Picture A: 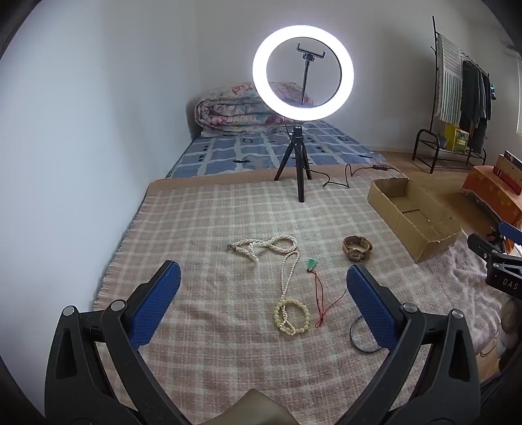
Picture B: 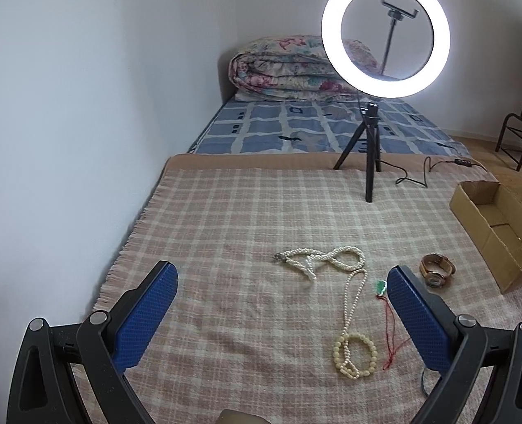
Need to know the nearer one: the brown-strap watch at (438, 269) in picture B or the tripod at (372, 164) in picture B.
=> The brown-strap watch.
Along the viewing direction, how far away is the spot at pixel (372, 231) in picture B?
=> ~42.6 centimeters.
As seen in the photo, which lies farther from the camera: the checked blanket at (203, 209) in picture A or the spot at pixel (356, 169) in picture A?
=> The spot at pixel (356, 169) in picture A.
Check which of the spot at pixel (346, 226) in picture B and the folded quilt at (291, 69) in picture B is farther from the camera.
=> The folded quilt at (291, 69) in picture B.
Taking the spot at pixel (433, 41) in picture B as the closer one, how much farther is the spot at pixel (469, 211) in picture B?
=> ~6.1 centimeters.
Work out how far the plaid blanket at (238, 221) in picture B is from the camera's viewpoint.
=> ~46.5 centimeters.
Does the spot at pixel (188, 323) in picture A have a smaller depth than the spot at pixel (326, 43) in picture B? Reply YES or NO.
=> YES.
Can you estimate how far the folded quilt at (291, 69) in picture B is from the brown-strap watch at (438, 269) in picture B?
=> ~104.9 centimeters.
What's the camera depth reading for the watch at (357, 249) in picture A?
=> ~35.4 centimeters.
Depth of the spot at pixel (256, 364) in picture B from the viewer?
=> ~26.6 centimeters.
